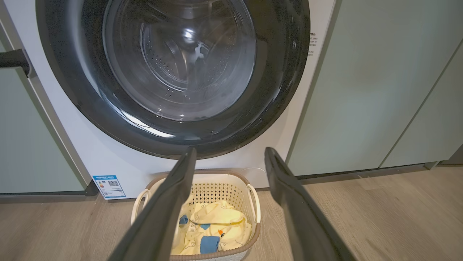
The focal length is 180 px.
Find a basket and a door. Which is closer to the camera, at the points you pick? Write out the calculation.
Basket: at (206, 171), depth ≈ 54.4 cm
Door: at (285, 72), depth ≈ 35.7 cm
Compare the depths: 35.7 < 54.4
Closer: door
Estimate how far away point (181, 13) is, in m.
0.327
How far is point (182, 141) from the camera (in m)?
0.427
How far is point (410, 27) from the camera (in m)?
0.379
